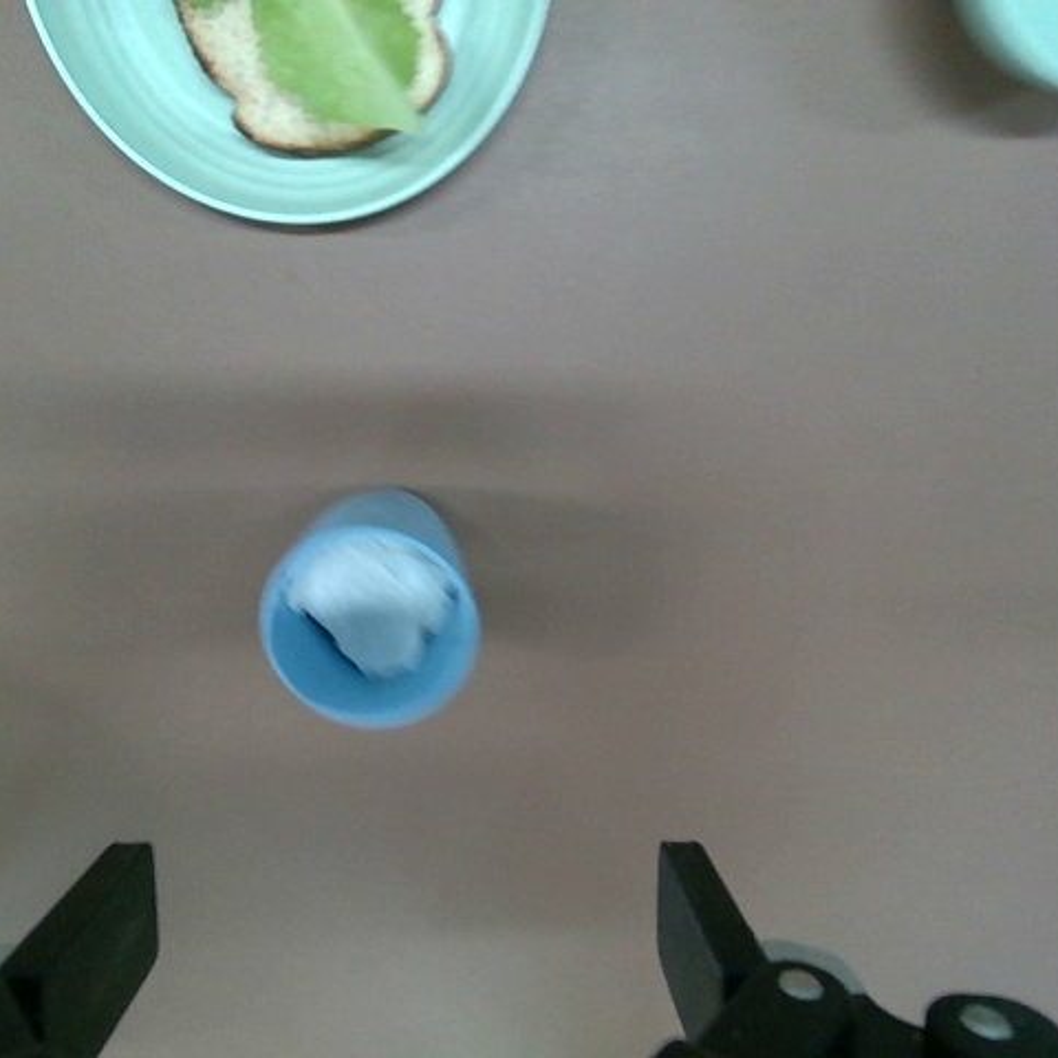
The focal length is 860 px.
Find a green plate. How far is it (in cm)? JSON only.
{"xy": [120, 54], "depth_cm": 33.4}
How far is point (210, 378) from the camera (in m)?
0.39
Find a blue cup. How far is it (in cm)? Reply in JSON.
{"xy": [327, 682], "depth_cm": 34.9}
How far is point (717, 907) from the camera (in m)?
0.12
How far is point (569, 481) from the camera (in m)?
0.41
